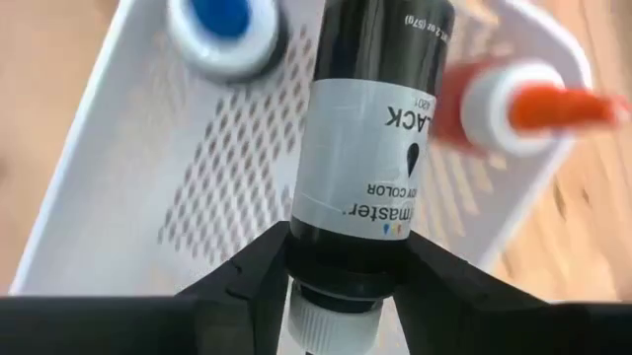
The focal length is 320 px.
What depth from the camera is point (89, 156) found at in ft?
0.58

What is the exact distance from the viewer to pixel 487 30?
18.6cm

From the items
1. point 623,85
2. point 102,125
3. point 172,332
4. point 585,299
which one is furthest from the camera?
point 585,299

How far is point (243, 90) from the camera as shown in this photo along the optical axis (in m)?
0.18

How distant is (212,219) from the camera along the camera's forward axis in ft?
0.64

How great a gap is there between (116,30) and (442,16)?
0.16 meters

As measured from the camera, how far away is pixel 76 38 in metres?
0.16

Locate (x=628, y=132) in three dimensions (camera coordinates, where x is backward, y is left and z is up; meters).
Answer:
(-0.213, -0.211, 0.031)

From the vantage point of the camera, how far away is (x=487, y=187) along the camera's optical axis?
0.21 meters

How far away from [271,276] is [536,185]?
0.708 feet

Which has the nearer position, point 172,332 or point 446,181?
point 172,332

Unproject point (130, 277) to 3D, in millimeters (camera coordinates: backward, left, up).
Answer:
(-198, 114, -61)

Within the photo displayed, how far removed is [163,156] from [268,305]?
0.14 meters

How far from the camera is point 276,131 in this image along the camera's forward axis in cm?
18.7

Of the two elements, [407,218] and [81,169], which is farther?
[81,169]

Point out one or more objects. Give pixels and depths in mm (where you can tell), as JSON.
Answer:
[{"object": "black vial", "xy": [370, 148], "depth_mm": 76}, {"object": "blue-capped bottle", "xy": [226, 24]}]

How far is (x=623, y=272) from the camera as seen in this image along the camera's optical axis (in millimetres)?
243
